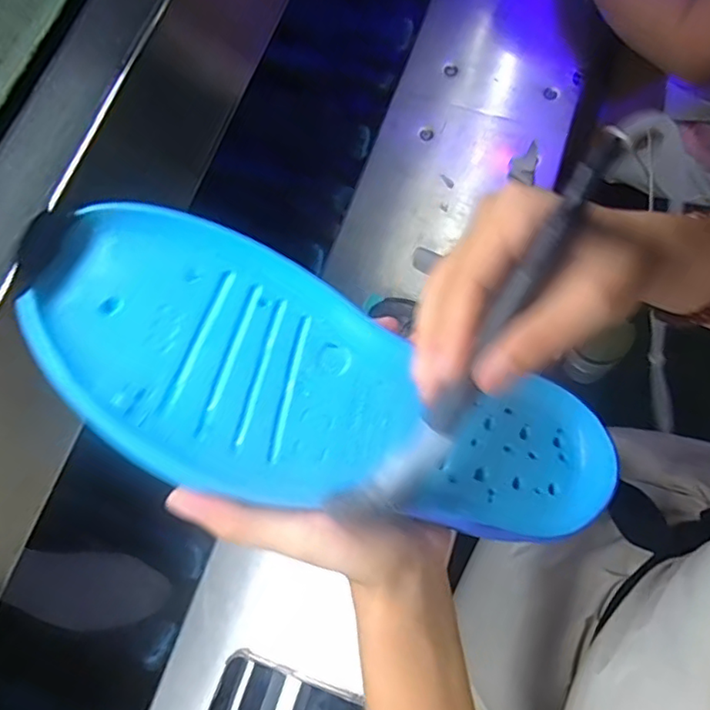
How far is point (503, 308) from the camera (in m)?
0.218
